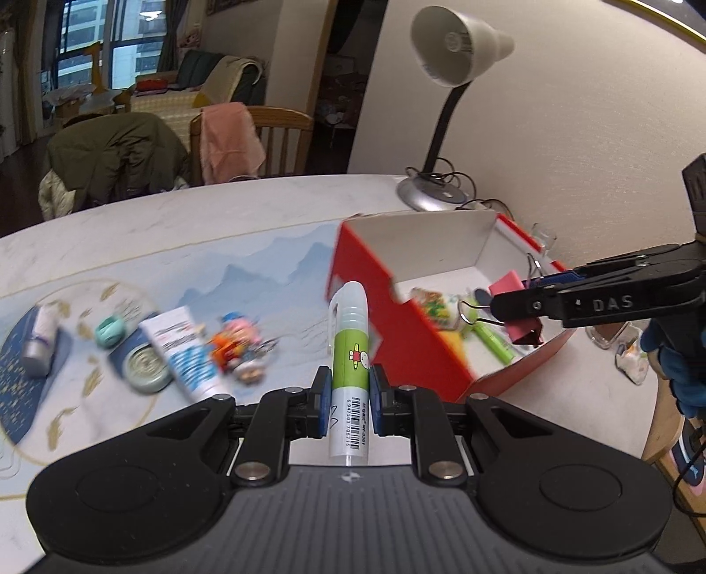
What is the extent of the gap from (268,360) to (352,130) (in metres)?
3.507

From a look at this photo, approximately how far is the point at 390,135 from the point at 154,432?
1142 millimetres

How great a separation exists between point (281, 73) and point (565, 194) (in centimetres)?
180.4

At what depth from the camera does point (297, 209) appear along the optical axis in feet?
1.804

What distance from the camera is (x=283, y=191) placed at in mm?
589

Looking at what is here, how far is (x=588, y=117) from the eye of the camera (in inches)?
19.99

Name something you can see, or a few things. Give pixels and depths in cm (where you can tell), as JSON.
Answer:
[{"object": "blue mat", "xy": [264, 265], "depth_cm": 42.6}, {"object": "white tube", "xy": [185, 349], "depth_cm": 26.5}, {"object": "red box", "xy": [388, 304], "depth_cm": 28.9}, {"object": "green-and-white glue stick", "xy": [351, 353], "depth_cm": 15.1}, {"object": "round tin", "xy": [148, 364], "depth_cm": 26.5}, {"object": "small bottle", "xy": [39, 340]}]

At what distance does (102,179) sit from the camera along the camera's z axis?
2.885 feet

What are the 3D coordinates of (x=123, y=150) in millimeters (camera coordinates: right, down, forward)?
(-787, -500, 872)

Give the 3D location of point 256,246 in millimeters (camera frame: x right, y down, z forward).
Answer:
(-132, -68, 452)

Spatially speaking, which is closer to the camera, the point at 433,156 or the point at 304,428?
the point at 304,428

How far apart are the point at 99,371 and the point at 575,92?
961 millimetres

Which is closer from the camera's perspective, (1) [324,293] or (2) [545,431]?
(2) [545,431]

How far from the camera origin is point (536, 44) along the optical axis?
0.527m

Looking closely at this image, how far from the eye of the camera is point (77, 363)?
252 mm

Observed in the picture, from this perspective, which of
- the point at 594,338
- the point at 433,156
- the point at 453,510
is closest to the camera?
the point at 453,510

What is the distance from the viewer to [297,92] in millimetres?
1834

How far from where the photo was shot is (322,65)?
177.1 cm
